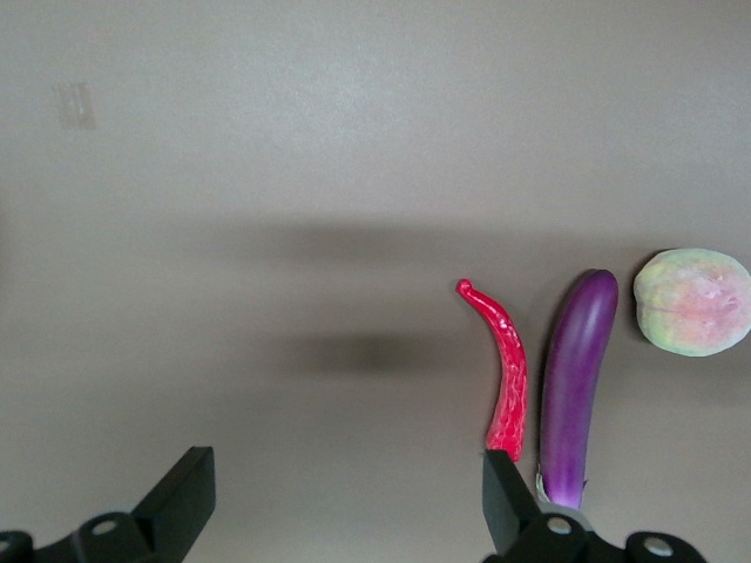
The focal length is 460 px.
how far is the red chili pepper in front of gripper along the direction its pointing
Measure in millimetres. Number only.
193
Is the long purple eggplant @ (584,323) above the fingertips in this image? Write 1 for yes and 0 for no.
1
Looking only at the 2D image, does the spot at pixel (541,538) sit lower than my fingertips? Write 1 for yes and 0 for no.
1
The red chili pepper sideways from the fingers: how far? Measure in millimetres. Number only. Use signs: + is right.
114
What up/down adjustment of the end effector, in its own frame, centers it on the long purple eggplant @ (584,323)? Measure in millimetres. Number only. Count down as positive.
-20
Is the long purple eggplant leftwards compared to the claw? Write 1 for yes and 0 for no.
0
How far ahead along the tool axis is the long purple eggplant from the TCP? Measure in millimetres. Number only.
172
